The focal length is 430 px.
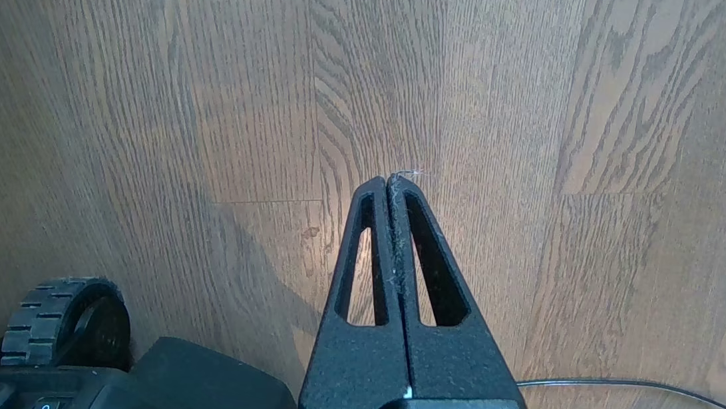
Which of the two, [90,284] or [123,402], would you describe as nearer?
[123,402]

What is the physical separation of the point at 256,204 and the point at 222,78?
0.137m

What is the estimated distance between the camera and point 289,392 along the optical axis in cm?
57.4

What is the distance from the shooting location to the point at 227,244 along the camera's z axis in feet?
1.622

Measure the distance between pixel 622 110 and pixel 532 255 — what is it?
6.93 inches

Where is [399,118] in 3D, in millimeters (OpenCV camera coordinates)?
(36, -87, 434)

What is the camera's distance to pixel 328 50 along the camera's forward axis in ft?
1.343

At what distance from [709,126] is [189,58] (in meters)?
0.525

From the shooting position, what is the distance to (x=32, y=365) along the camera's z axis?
396 millimetres

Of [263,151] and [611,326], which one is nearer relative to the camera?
[263,151]

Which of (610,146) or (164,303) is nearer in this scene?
(610,146)

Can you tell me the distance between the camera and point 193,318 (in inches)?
21.14

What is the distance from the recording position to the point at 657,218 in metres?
0.479

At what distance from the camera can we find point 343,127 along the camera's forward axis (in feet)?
1.439

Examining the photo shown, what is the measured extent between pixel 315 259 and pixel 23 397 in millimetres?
289

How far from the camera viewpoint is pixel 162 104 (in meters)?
0.430

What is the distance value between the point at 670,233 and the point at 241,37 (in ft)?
1.666

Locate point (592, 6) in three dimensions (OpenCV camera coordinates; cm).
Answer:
(20.8, -18.0, 39.3)

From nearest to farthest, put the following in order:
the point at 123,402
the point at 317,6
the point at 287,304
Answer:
1. the point at 123,402
2. the point at 317,6
3. the point at 287,304

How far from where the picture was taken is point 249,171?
459mm

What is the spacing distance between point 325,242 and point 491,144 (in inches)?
8.26

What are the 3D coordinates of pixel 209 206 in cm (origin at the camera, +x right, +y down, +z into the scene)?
(-17.4, 0.2, 47.5)

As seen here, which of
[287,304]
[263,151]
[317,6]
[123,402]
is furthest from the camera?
[287,304]
